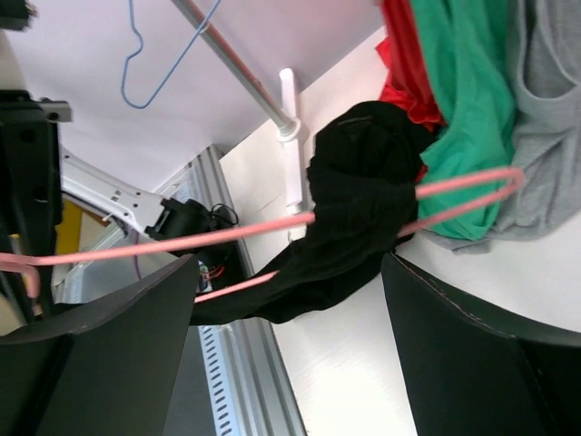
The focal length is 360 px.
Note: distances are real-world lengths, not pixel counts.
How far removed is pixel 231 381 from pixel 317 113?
492 mm

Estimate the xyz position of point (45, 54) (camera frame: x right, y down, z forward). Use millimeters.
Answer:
(-428, -294, 611)

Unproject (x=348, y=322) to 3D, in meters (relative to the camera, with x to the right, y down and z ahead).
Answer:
(0.073, 0.130, 0.459)

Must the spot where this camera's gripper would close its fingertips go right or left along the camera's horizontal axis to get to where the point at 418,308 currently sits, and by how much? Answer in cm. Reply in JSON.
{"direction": "right", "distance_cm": 4.0}

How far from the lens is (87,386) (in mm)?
71

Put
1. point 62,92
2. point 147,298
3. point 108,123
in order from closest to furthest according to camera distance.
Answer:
point 147,298 → point 62,92 → point 108,123

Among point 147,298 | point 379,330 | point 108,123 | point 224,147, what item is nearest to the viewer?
point 147,298

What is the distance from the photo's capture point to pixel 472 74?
1.041 feet

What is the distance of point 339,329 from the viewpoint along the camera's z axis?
1.510 ft

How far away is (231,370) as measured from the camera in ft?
1.71

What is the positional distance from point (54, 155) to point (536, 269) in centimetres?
43.8

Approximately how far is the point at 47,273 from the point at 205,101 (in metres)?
0.63

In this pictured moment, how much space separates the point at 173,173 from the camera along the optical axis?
868mm

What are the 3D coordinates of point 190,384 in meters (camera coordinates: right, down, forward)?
(-0.159, 0.254, 0.553)

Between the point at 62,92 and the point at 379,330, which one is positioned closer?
the point at 379,330

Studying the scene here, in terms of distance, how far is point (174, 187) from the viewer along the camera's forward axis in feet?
2.77

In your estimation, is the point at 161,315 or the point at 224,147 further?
the point at 224,147

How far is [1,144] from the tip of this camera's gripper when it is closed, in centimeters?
16.5

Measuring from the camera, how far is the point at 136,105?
722mm

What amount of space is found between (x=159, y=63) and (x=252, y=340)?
0.54 m

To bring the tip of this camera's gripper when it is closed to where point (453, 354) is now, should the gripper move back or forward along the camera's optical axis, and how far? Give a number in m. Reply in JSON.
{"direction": "back", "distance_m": 0.065}

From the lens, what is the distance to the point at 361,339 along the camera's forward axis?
0.44 metres

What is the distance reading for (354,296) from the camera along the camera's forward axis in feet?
1.54

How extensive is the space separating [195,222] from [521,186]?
0.42 metres

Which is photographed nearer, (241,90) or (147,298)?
(147,298)

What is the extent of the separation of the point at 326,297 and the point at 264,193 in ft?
0.87

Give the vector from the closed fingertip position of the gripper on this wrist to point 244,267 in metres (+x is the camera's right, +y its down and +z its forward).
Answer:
(-0.077, 0.057, 0.443)
